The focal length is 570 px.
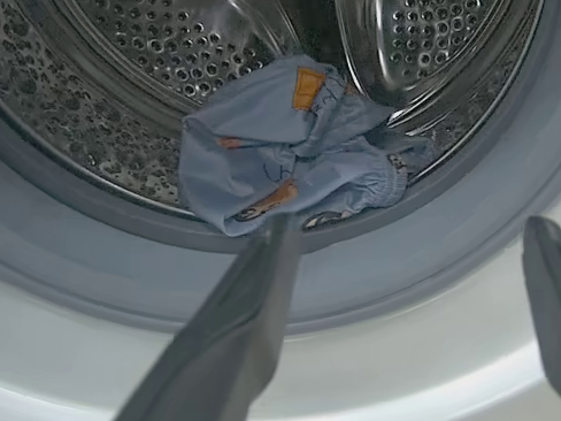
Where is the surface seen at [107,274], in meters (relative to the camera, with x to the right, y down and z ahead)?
(-0.082, 0.031, 0.308)

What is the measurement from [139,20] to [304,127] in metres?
0.287

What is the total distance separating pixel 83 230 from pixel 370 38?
356 millimetres

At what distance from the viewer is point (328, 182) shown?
13.16 inches

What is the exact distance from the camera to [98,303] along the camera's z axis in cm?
30.8

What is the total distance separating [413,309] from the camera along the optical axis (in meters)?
0.305

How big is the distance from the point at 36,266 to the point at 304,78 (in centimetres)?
18.3

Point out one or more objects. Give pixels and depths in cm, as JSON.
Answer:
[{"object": "clothes", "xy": [282, 144], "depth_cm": 37.6}]

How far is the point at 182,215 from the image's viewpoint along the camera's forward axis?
37.0 centimetres

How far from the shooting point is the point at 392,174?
1.070ft

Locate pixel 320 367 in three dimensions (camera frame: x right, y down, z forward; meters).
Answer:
(0.023, 0.089, 0.335)

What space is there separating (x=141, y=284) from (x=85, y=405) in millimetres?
87

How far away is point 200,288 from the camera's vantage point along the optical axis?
318mm

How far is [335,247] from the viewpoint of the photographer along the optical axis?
1.040 ft

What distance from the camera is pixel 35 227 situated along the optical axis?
0.992 feet
